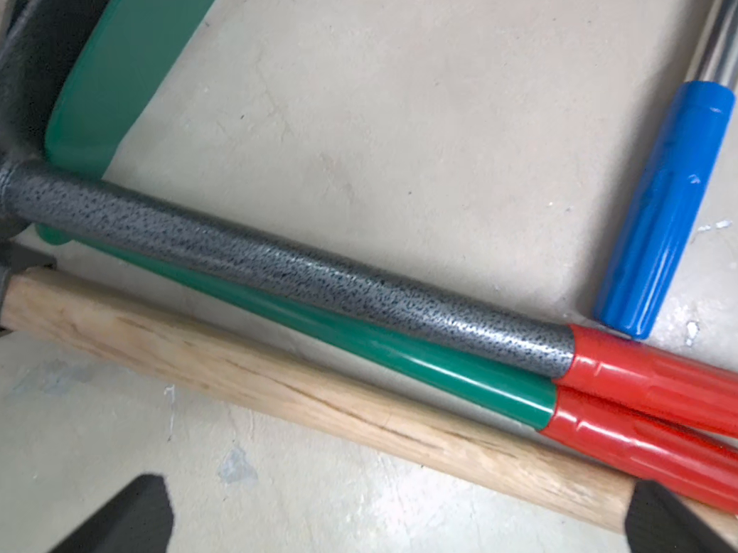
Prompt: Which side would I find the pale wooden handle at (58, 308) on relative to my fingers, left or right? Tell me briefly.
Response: From what I can see, left.

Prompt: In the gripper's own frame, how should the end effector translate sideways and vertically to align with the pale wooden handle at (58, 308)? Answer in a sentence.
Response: The gripper should go 14.3 centimetres to the left and 2.7 centimetres down.

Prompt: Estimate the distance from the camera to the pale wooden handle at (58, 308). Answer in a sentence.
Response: It's 19.7 centimetres away.

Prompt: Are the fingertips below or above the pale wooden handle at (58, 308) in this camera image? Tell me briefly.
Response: In the camera image, the fingertips are below the pale wooden handle at (58, 308).

